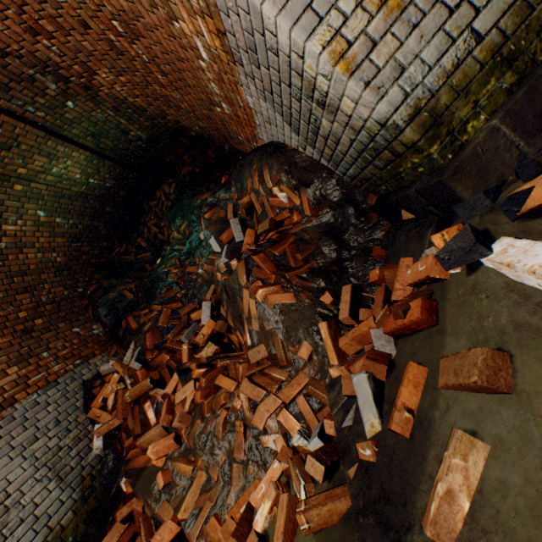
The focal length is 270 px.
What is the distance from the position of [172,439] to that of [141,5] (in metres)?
3.72

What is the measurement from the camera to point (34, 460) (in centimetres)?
311

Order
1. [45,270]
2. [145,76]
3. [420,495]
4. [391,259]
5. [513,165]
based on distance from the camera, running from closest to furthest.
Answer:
[420,495] < [513,165] < [391,259] < [145,76] < [45,270]

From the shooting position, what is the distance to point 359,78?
1333 millimetres

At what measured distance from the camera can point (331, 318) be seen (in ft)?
7.14

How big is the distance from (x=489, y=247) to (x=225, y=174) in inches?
158

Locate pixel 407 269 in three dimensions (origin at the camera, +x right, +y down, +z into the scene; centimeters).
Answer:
(83, -1, 165)

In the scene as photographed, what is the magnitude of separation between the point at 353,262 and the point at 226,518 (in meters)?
2.24

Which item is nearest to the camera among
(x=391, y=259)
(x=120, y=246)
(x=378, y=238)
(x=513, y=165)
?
(x=513, y=165)

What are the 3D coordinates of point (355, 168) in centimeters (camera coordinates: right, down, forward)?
(68, -84, 220)

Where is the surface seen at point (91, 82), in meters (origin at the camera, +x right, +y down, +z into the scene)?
(-2.36, -2.49, 3.58)

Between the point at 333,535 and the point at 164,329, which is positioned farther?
the point at 164,329

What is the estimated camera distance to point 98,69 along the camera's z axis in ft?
11.0

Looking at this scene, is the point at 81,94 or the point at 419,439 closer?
the point at 419,439

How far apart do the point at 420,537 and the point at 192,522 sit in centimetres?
195

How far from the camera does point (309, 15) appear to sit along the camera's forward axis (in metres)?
1.32

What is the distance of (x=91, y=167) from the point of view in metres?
4.98

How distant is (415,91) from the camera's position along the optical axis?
52.1 inches

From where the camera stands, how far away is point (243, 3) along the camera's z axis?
1.40 m

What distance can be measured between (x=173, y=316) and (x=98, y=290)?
2.65 m

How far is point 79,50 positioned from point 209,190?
2177 mm

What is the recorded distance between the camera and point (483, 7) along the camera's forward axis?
49.6 inches

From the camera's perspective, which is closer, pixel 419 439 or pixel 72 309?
pixel 419 439
